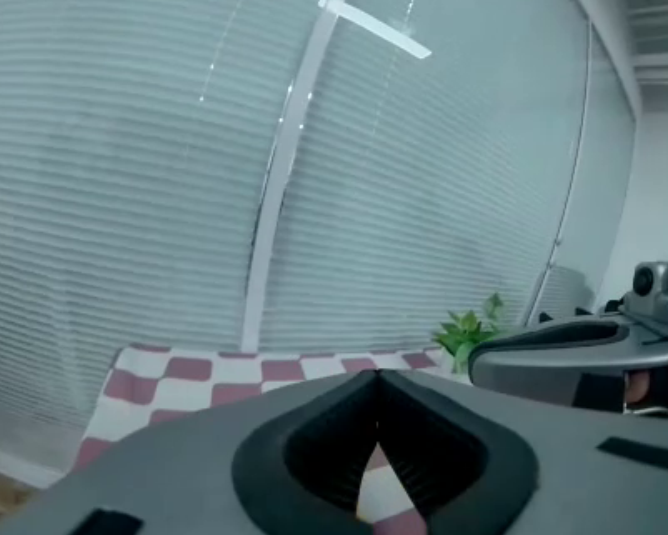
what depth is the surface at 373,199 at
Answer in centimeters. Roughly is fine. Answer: The surface at 373,199 sits about 53cm away.
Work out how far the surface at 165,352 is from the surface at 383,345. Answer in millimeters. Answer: It's about 503mm.
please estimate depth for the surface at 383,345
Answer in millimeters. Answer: 652mm or so.
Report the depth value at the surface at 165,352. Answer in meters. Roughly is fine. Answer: Close to 0.45m.
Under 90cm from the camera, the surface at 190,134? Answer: Yes.
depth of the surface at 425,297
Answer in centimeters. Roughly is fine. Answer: Close to 66cm.
